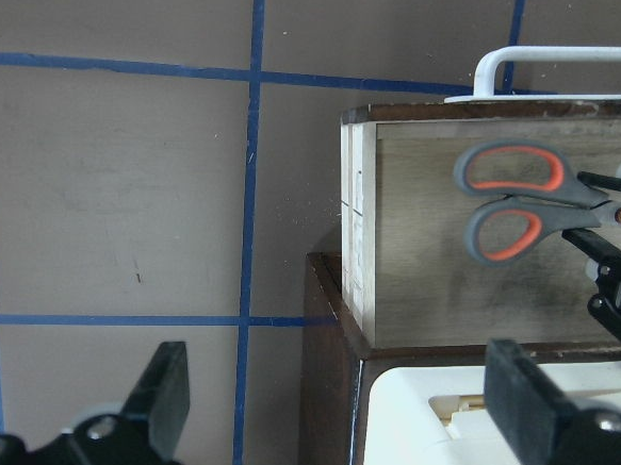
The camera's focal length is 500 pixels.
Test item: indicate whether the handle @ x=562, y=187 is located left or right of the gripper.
Right.
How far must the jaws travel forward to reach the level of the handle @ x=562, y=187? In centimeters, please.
About 17.7 cm.
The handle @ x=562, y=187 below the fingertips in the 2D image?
No.
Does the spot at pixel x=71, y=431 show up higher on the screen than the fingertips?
No.
